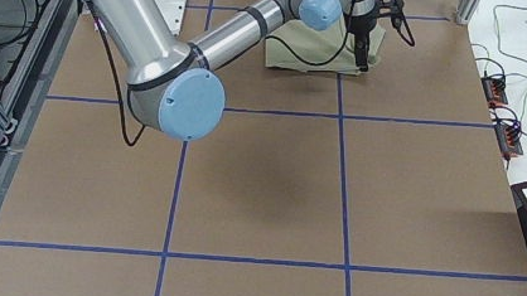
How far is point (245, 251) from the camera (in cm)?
102.4
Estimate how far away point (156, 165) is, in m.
1.148
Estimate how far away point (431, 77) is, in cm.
131.4
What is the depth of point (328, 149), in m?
1.177
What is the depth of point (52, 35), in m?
2.535
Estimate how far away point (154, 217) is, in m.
1.068
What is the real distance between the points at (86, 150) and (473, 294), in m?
0.948
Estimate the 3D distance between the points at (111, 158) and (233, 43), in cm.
45.5
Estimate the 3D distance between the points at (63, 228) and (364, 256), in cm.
67.6
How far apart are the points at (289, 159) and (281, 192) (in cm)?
9.0
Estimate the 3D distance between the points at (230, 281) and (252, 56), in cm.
65.0
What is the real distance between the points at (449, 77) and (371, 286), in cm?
65.4
